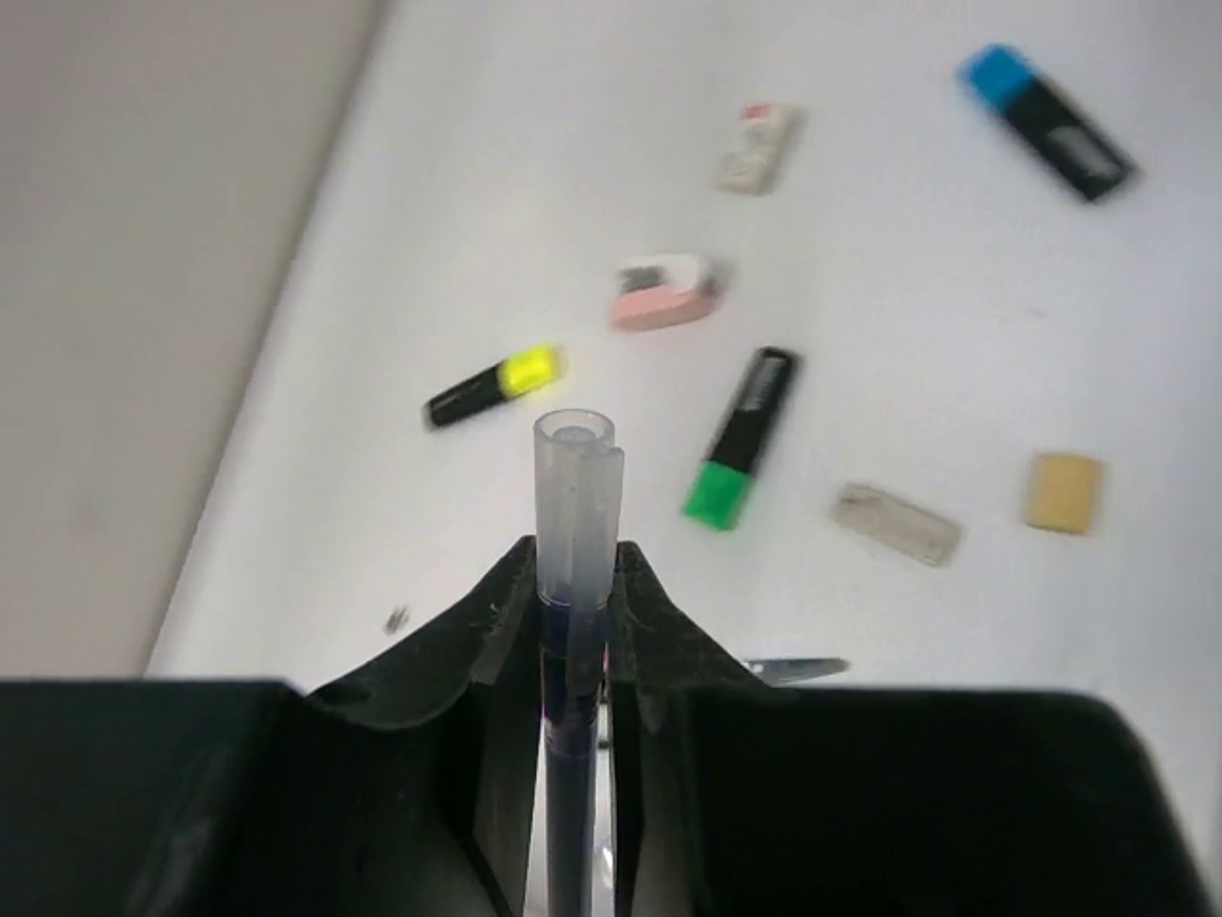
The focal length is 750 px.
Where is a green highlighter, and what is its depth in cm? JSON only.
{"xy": [728, 472], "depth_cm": 39.7}
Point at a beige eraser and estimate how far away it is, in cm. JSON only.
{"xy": [1062, 495], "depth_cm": 32.2}
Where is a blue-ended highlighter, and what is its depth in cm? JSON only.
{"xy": [1007, 85], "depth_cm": 37.8}
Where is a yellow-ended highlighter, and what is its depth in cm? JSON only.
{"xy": [527, 371], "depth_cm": 48.7}
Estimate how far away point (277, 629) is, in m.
0.560
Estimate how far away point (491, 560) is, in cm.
47.8
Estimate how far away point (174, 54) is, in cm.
57.5
